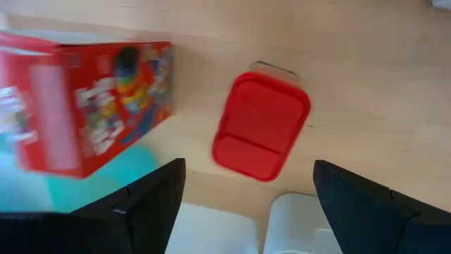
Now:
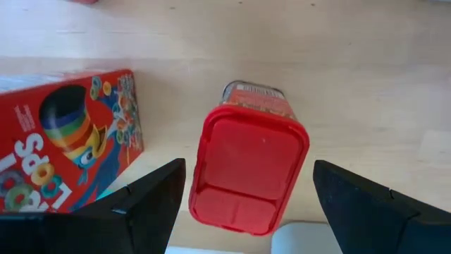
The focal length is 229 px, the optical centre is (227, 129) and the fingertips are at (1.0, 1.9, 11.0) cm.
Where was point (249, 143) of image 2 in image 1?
[265, 103]
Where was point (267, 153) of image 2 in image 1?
[278, 112]
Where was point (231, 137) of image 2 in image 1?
[252, 96]
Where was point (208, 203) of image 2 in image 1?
[227, 147]
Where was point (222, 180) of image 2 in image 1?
[241, 130]
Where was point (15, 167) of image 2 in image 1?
[94, 98]
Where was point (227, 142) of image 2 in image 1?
[248, 100]
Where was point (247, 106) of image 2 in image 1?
[267, 74]
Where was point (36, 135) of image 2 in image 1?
[108, 78]
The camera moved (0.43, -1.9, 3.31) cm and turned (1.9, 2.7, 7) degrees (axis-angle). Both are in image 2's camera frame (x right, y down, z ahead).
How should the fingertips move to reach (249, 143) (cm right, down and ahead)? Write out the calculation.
In image 1: (265, 103)
Lens distortion: small
Corrected for the turn = (265, 103) rotated by (-1.9, -2.7, -7) degrees = (251, 107)
Shift in y = 107 − 143 = -36 px
Pixels from centre = 107 − 129 = -22 px
Depth = (focal length × move down − pixels from centre × move ahead) / shift = (229 × (-1.9) − (-22) × 3.31) / (-36) = (-435.1 − (-72.82)) / (-36) = -362.28 / (-36) = 10.1 cm
Right of the camera = (x − centre x) × depth / focal length = (249 − 227) × 10.1 / 229 = 1.0 cm
Down from the camera = (y − centre y) × depth / focal length = (143 − 129) × 10.1 / 229 = 0.6 cm
From the fingertips = (right, down, depth) − fingertips = (1.0, 0.6, 10.1) − (1.0, 1.9, 11.0) = (0.0, -1.3, -0.9) cm
If I closed now, would that point be between the fingertips? maybe
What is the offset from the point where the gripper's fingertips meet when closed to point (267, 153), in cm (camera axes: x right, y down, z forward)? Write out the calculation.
In image 1: (278, 112)
Lens distortion: small
Corrected for the turn = (278, 112) rotated by (-1.9, -2.7, -7) degrees = (265, 114)
Shift in y = 114 − 153 = -39 px
Pixels from centre = 114 − 129 = -15 px
Depth = (focal length × move down − pixels from centre × move ahead) / shift = (229 × (-1.9) − (-15) × 3.31) / (-39) = (-435.1 − (-49.65)) / (-39) = -385.45 / (-39) = 9.9 cm
Right of the camera = (x − centre x) × depth / focal length = (267 − 227) × 9.9 / 229 = 1.7 cm
Down from the camera = (y − centre y) × depth / focal length = (153 − 129) × 9.9 / 229 = 1.0 cm
From the fingertips = (right, down, depth) − fingertips = (1.7, 1.0, 9.9) − (1.0, 1.9, 11.0) = (0.7, -0.9, -1.1) cm
If I closed now, would that point be between the fingertips? maybe
